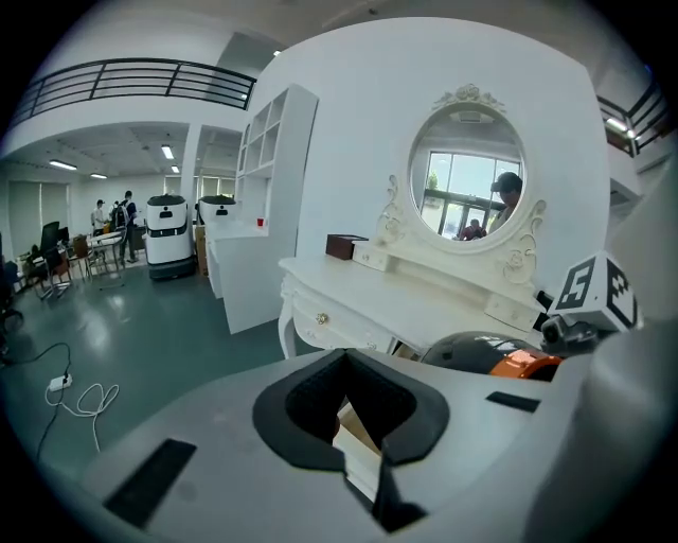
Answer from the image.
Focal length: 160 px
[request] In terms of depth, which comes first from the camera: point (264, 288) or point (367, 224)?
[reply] point (367, 224)
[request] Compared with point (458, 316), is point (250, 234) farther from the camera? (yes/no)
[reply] Yes.
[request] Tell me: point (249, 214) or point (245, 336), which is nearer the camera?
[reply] point (245, 336)
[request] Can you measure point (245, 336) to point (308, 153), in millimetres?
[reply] 1474
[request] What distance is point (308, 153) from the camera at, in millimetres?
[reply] 1026
